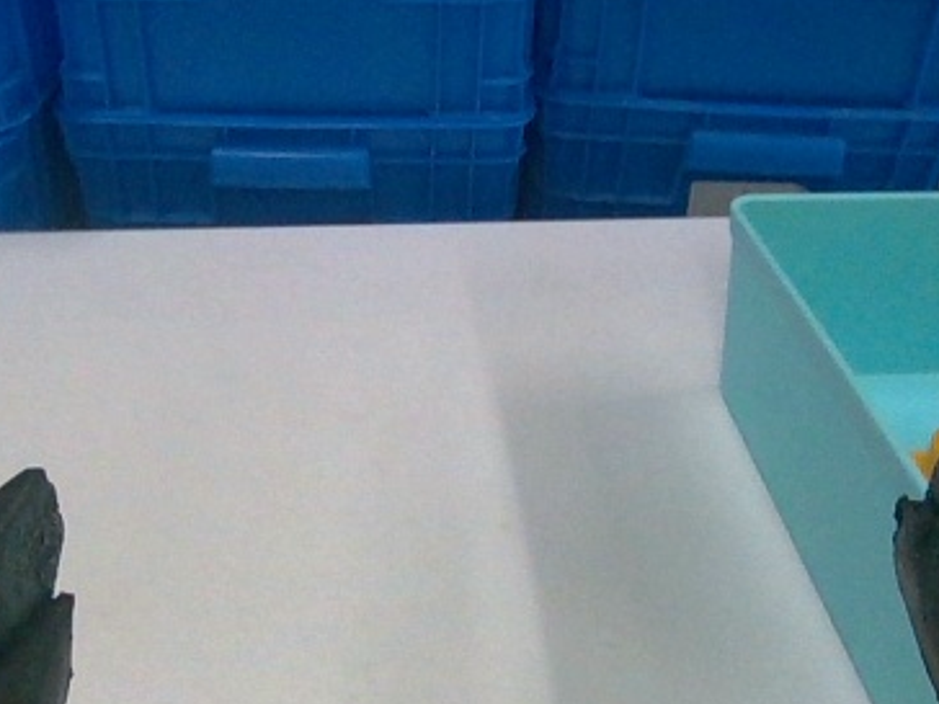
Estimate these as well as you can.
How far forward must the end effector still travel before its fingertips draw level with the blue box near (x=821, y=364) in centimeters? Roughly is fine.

23

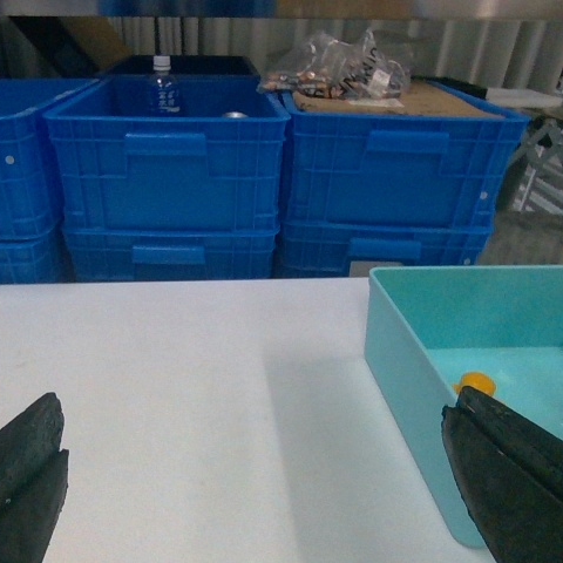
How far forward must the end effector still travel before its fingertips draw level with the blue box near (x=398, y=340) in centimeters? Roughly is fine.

25

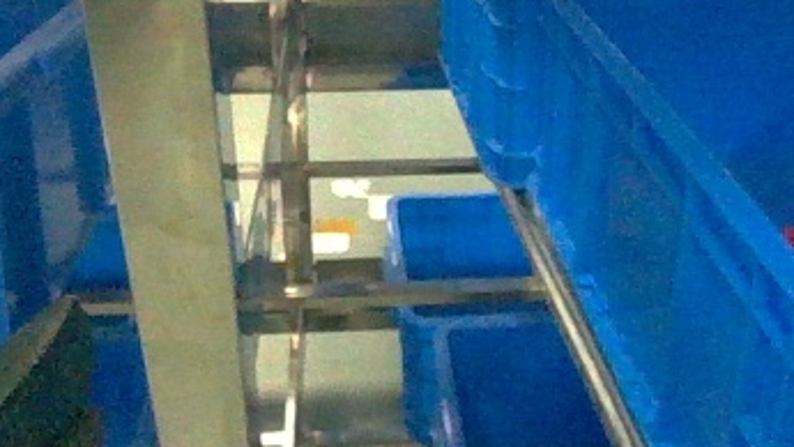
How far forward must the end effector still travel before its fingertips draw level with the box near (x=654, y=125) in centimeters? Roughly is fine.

28

